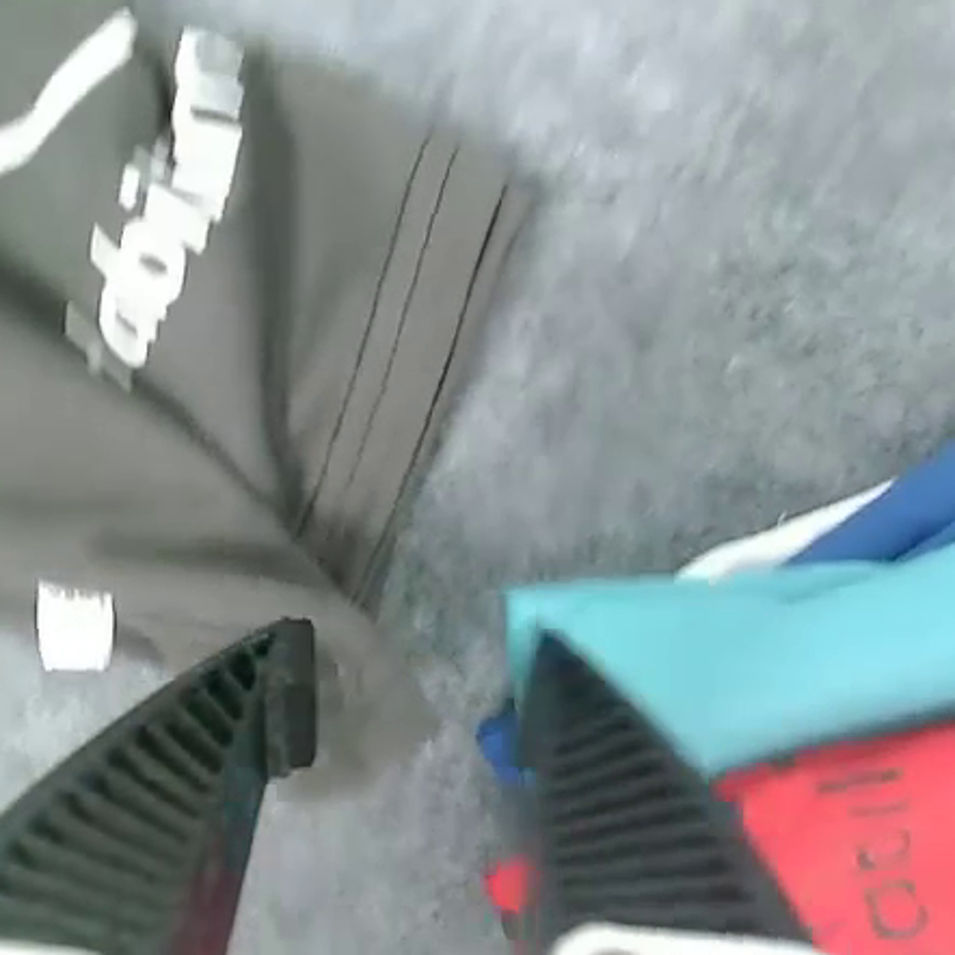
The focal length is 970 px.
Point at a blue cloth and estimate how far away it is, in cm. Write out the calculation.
Pixel: (759, 664)
Opposite edges: (778, 568), (804, 746)
Apparent size = √((804 − 778)² + (746 − 568)²) = 180 px
Actual size ≈ 3.9 cm
Distance = focal length × actual size / apparent size = 970 × 3.9 / 180 = 21.0 cm
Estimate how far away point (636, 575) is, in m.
0.237
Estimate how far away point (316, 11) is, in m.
0.202
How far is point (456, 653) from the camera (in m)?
0.236
